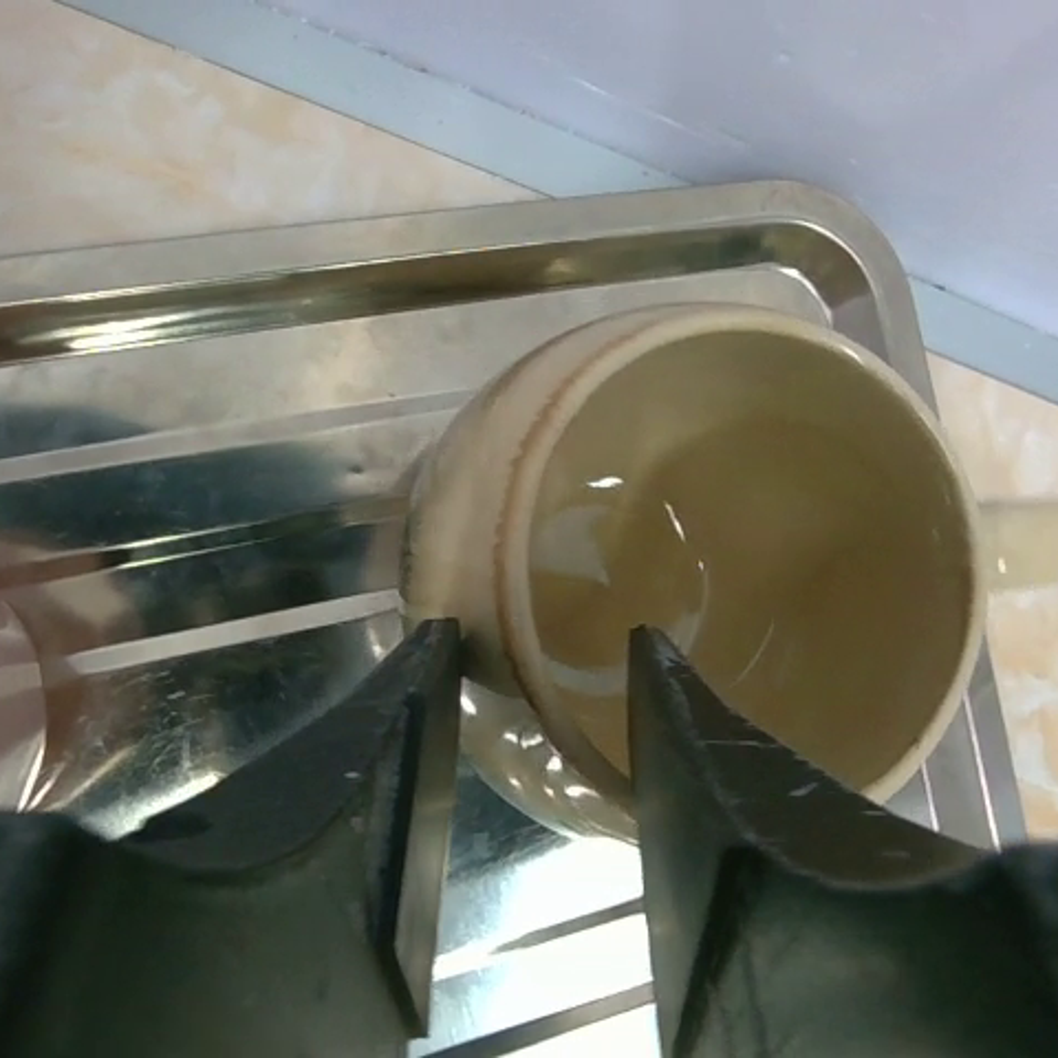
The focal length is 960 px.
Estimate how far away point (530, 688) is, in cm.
13.4
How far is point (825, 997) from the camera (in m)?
0.05
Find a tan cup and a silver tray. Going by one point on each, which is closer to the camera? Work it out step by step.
Tan cup: pixel (713, 417), depth ≈ 17.7 cm
Silver tray: pixel (142, 413), depth ≈ 21.1 cm
Depths: 17.7 < 21.1
Closer: tan cup
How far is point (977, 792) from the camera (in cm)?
25.3
